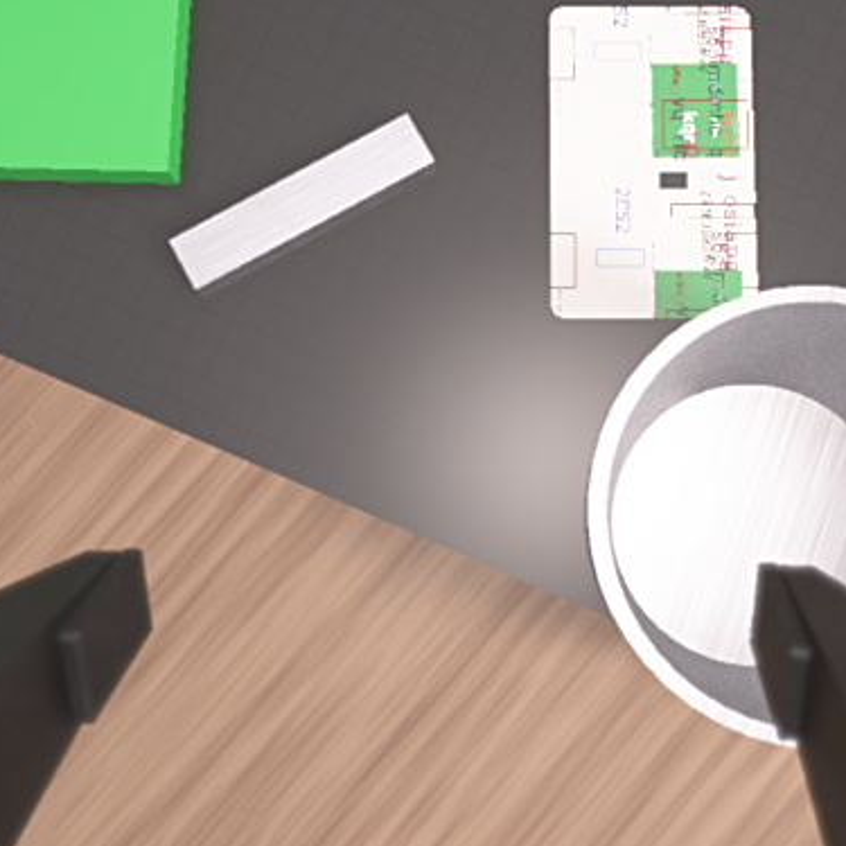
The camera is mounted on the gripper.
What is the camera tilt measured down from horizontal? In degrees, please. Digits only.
81
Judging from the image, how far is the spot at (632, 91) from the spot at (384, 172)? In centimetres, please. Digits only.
7.1
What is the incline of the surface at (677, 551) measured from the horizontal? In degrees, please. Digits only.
0
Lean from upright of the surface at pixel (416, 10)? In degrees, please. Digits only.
90
